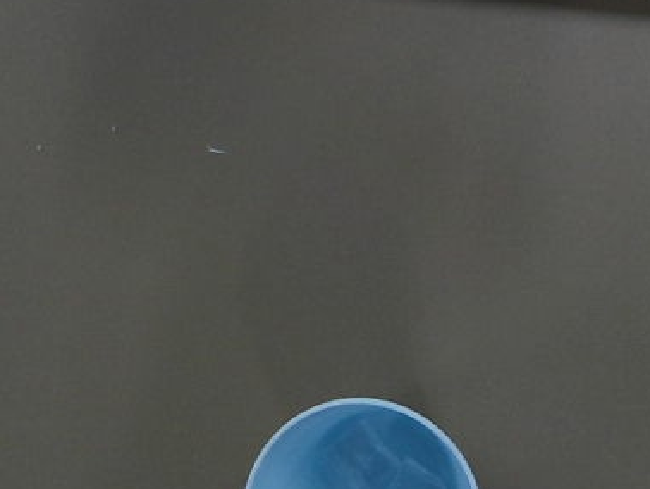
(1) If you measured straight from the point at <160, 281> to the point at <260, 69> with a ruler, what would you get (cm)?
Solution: 10.7
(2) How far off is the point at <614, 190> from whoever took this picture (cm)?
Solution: 33.2
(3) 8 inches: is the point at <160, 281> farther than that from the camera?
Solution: Yes
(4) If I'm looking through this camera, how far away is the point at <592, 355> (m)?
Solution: 0.325
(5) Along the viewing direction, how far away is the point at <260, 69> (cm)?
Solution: 36.5
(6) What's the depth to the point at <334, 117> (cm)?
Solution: 35.6
